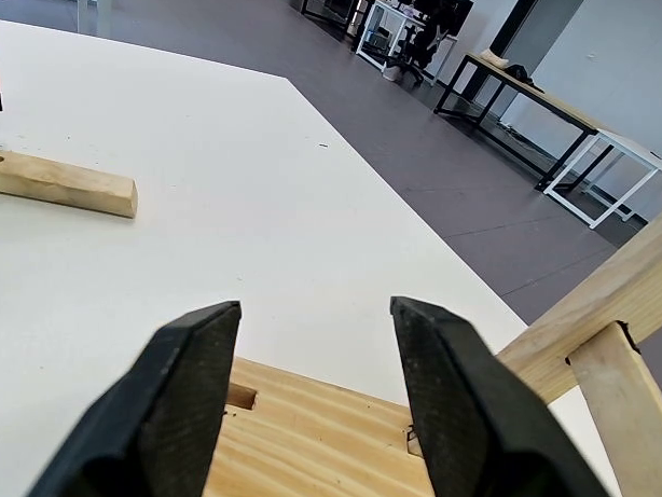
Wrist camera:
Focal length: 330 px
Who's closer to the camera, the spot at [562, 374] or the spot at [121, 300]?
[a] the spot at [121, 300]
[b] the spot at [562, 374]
b
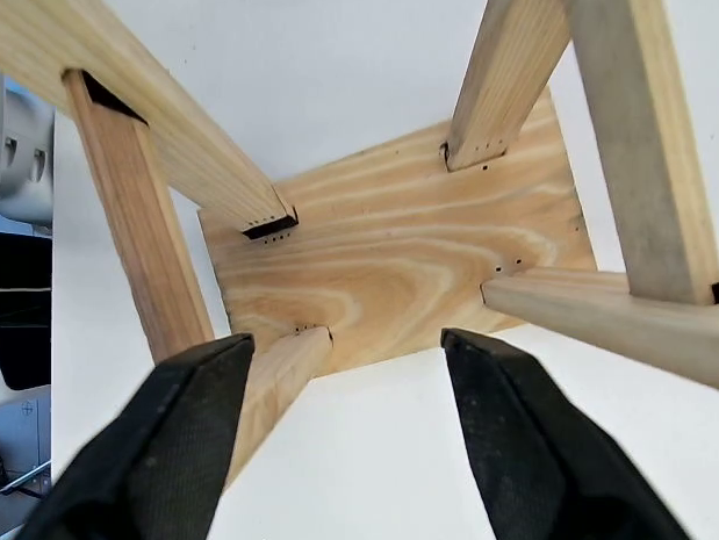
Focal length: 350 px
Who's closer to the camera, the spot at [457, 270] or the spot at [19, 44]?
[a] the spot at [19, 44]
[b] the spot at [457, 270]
a
